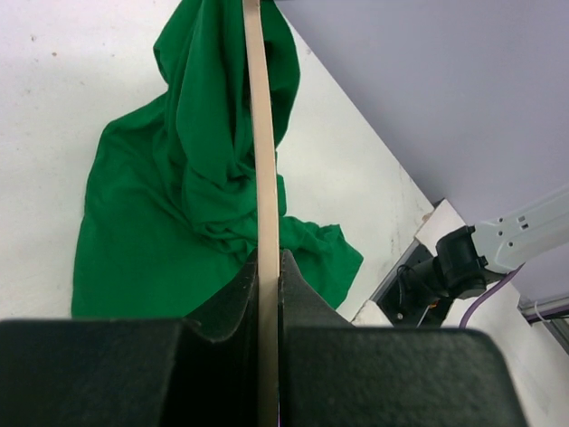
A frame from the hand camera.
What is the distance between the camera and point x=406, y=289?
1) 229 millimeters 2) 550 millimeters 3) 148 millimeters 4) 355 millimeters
2) 550 millimeters
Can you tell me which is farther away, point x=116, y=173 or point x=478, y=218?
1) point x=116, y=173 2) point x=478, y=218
2) point x=478, y=218
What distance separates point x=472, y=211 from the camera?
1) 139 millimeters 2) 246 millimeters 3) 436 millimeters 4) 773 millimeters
4) 773 millimeters
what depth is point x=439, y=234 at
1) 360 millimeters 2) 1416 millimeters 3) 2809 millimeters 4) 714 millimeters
4) 714 millimeters
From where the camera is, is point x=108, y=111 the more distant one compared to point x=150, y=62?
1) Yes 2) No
2) No
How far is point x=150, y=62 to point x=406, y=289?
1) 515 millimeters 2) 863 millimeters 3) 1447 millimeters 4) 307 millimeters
1) 515 millimeters
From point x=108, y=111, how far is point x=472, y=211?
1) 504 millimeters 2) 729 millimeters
2) 729 millimeters
